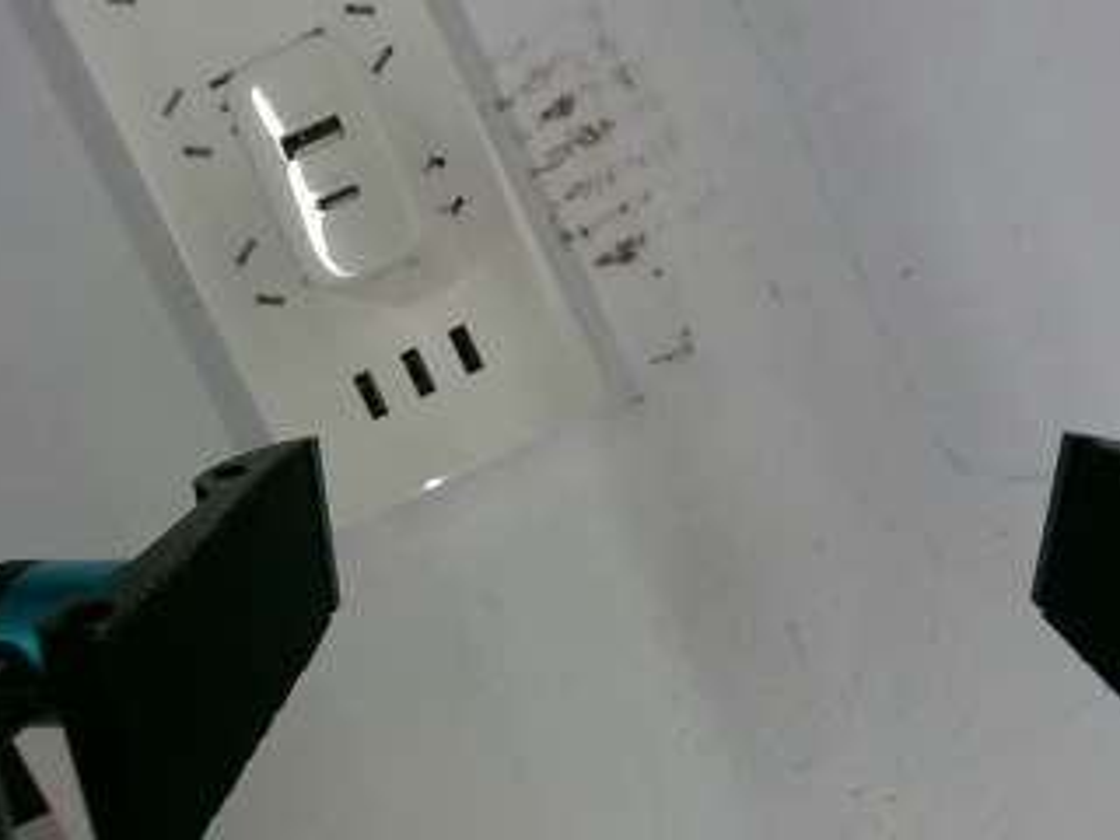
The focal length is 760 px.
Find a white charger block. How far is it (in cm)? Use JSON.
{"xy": [295, 113], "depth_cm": 14.6}
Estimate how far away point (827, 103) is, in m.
0.222
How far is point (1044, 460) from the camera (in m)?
0.230
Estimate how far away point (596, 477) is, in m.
0.231
